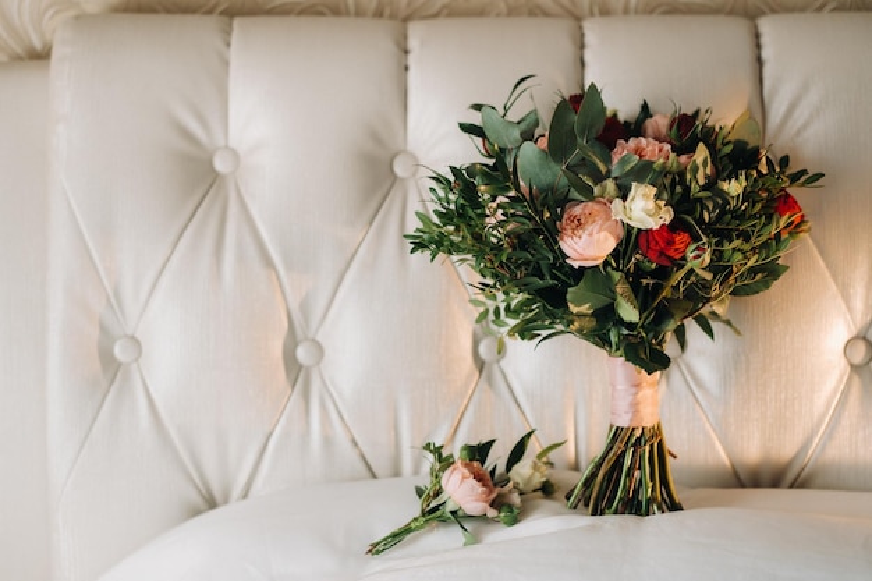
Depth ordering question: the surface at (x=10, y=428) in front of the flower bouquet @ (x=616, y=248) relative to the camera? Answer: No.
Range to the small boutonniere rose @ (x=472, y=489), in m? Reply in plain English. Answer: The small boutonniere rose @ (x=472, y=489) appears at a camera distance of 1.32 m.
The flower bouquet @ (x=616, y=248) to the small boutonniere rose @ (x=472, y=489), how far, in m? Reply in plain English. Answer: The distance from the flower bouquet @ (x=616, y=248) to the small boutonniere rose @ (x=472, y=489) is 0.26 m.
What is the depth value of the pink rose @ (x=588, y=233), in m? Reply in plain English. Answer: The estimated depth of the pink rose @ (x=588, y=233) from the camera is 1.22 m.
Camera-to-pink ribbon wrap @ (x=633, y=394) range, in m? Reply in plain English. Answer: Seen from the camera, the pink ribbon wrap @ (x=633, y=394) lies at a depth of 1.34 m.
What depth does the camera see the green leaf @ (x=562, y=134) at, in m? Reply in plain English. Answer: Relative to the camera, the green leaf @ (x=562, y=134) sits at a depth of 1.25 m.
